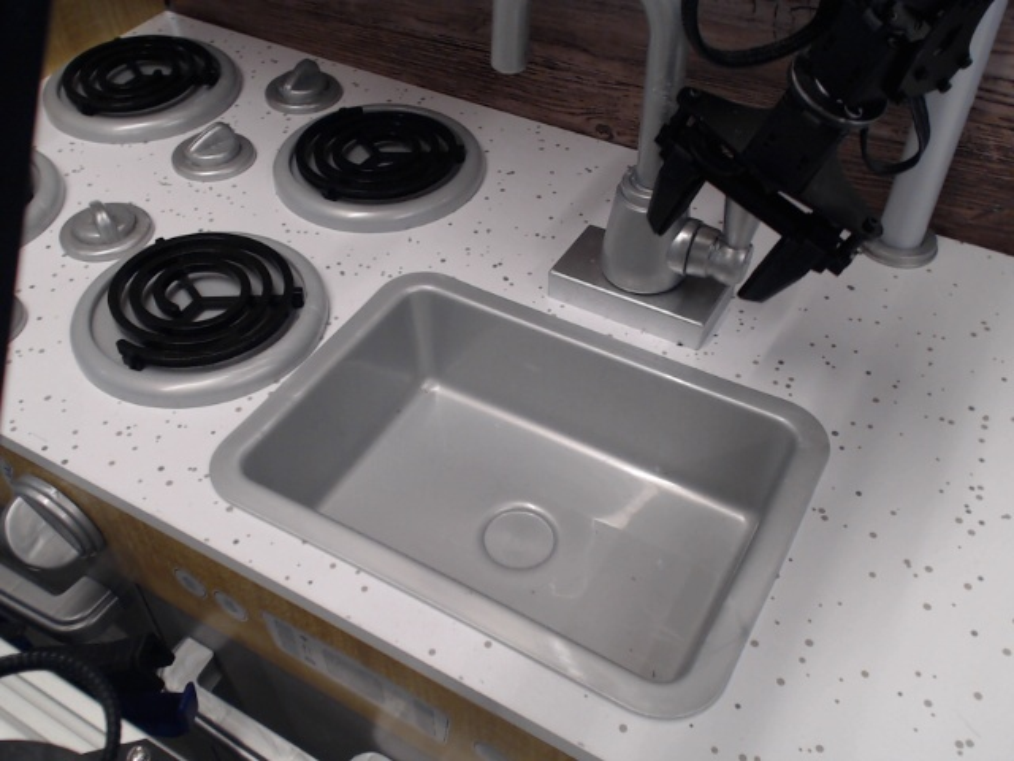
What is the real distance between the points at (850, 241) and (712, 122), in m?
0.077
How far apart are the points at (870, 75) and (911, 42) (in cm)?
1.7
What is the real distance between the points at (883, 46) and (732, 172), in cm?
9.4
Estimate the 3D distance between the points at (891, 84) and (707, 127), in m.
0.078
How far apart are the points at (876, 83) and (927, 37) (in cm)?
2.9
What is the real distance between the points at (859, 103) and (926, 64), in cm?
2.7
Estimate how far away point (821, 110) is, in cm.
35.9
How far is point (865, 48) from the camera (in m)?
0.342
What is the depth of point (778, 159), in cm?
39.3
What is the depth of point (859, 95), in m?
0.353
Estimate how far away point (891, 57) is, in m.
0.338
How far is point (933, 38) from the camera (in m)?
0.322
